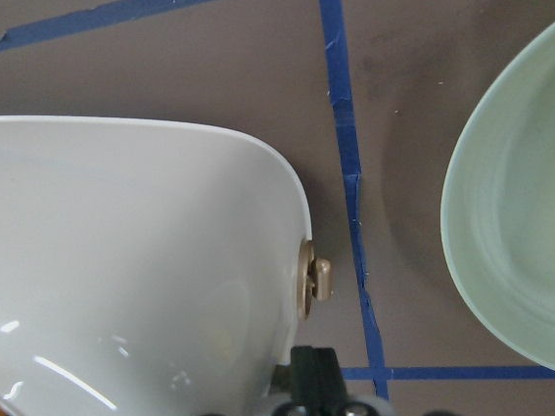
Q1. How far is the small knob at (316, 281) from me, looking through this camera? Measure in inches. Just the number.
A1. 8.4

Q2. In the actual world, the spot at pixel (256, 357) is how far from the spot at pixel (8, 46)? Measure in inches. Just the number.
A2. 8.5

Q3. How much more depth does the spot at pixel (8, 46) have than the spot at pixel (283, 28)? Measure in inches. Just the number.
A3. 1.4

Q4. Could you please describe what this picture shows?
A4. The picture shows a glossy white object with a bronze-coloured knob-like fitting on its side, next to a pale green bowl-like object on a brown surface marked with blue tape, with dark gripper parts at the bottom edge.

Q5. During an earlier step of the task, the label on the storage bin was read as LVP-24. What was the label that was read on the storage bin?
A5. The label on the storage bin was LVP-24.

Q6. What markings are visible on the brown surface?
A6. Strips of blue tape

Q7. Camera distance of the spot at pixel (340, 84)? Measure in inches. Just the number.
A7. 8.7

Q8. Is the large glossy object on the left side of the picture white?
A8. Yes, it is white.

